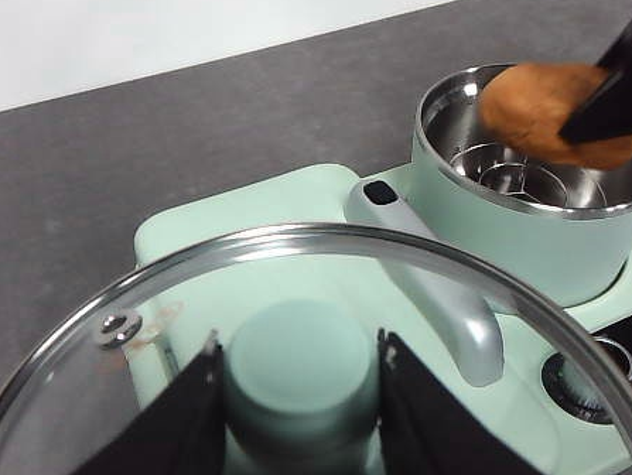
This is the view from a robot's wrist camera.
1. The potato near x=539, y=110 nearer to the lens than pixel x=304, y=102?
Yes
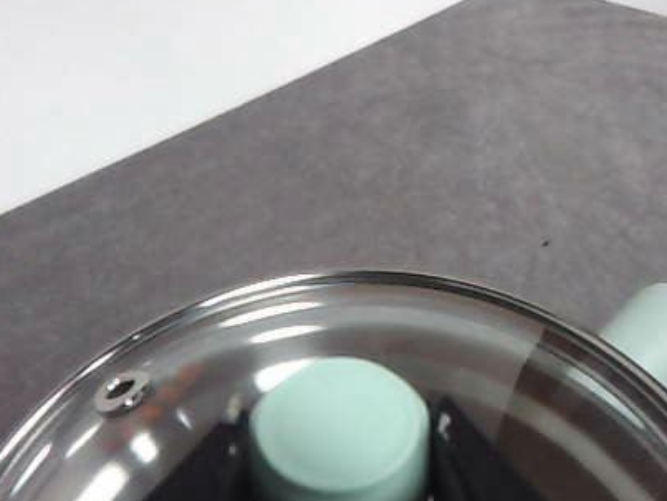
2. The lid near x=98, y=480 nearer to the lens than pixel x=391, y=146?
Yes
